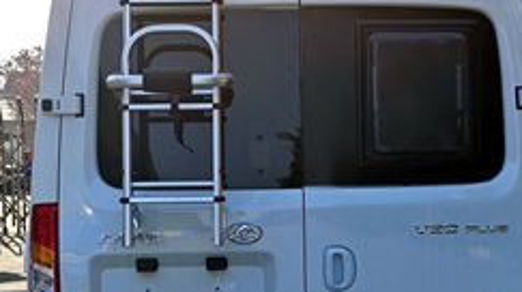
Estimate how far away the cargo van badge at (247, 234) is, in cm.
262.0
